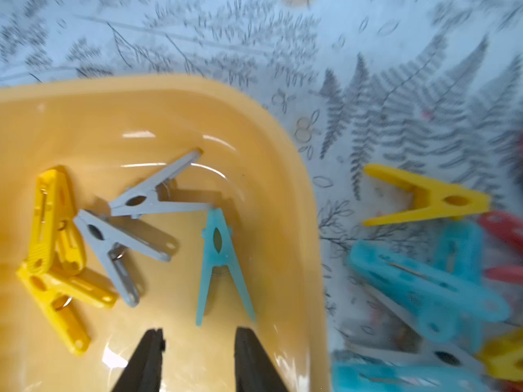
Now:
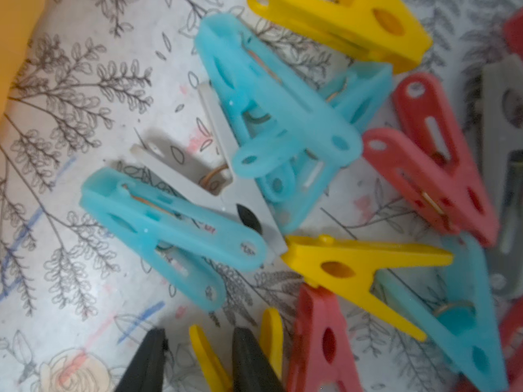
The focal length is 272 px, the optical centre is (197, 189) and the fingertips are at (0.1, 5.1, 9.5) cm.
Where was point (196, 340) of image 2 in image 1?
out of view
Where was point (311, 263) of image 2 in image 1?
[509, 368]
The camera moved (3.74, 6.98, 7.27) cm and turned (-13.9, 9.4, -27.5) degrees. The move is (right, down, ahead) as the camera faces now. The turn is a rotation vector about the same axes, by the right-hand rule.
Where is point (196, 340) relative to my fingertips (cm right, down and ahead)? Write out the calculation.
Match in image 1: out of view, so can't triangulate
Depth ≈ 9.6 cm
Right of the camera ≈ 0.0 cm
Down from the camera ≈ 5.0 cm
From the fingertips = (right, down, depth) - fingertips = (0.0, 5.0, 9.6) - (0.1, 5.1, 9.5) = (-0.1, -0.1, 0.1) cm
Between the fingers? yes
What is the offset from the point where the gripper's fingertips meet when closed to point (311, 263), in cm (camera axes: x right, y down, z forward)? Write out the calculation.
Match in image 1: (509, 368)
Lens distortion: small
Without the rotation = (509, 368) rotated by (13.9, -9.4, 27.5) degrees = (318, 352)
Shift in y = 352 - 263 = 89 px
Pixels from centre = 352 - 189 = 163 px
Depth = (focal length * move down - pixels from centre * move ahead) / shift = (272 * 6.98 - 163 * 7.27) / 89 = (1898.56 - 1185.01) / 89 = 713.55 / 89 = 8.0 cm
Right of the camera ≈ 3.3 cm
Down from the camera ≈ 2.0 cm
From the fingertips = (right, down, depth) - fingertips = (3.3, 2.0, 8.0) - (0.1, 5.1, 9.5) = (3.2, -3.1, -1.5) cm
Between the fingers? no
